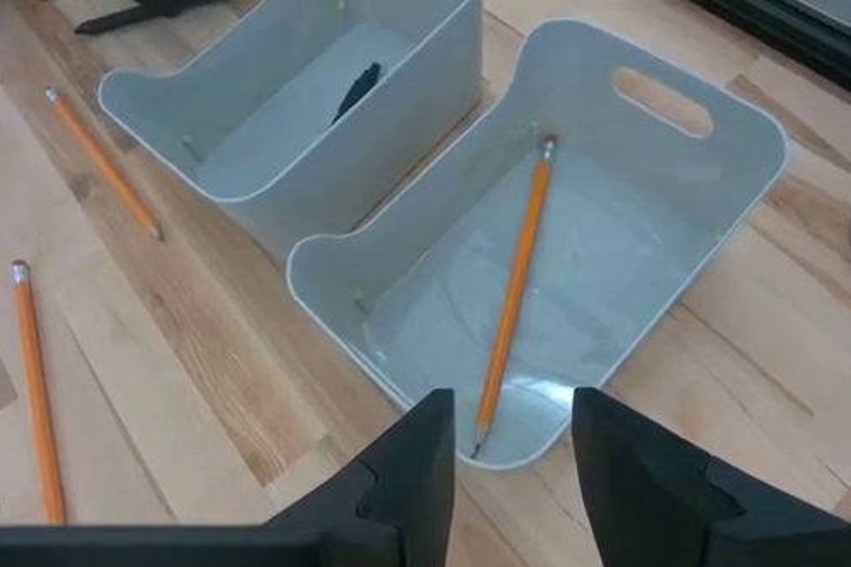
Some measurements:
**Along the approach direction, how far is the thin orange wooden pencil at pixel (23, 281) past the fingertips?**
Close to 24.1 centimeters.

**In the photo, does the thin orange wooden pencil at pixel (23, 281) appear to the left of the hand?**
Yep.

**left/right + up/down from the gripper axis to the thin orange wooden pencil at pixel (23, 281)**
Move 29.1 centimeters to the left and 5.0 centimeters down.

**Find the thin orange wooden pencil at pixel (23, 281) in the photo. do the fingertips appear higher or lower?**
In the photo, the fingertips appear lower than the thin orange wooden pencil at pixel (23, 281).

